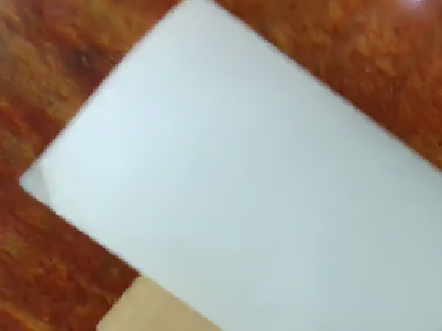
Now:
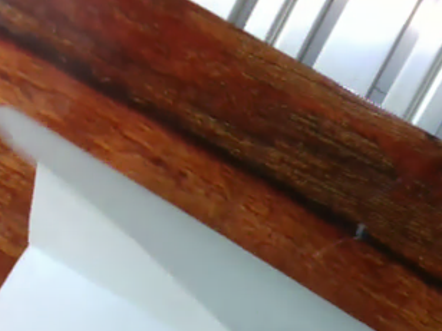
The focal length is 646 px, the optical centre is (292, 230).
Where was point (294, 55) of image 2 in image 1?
out of view
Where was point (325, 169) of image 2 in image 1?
out of view
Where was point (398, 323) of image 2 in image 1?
out of view
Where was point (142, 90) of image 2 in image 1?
out of view
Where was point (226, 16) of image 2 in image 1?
out of view
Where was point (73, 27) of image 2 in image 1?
out of view
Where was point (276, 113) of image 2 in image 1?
out of view
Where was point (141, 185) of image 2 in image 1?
out of view
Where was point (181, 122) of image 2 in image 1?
out of view
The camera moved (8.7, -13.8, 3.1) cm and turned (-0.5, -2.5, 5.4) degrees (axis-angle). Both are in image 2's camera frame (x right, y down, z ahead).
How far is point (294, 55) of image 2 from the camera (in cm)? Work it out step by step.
Match in image 1: out of view, so can't triangulate
Depth ≈ 32.3 cm
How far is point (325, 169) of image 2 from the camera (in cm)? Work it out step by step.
Match in image 1: out of view, so can't triangulate
Depth ≈ 32.3 cm
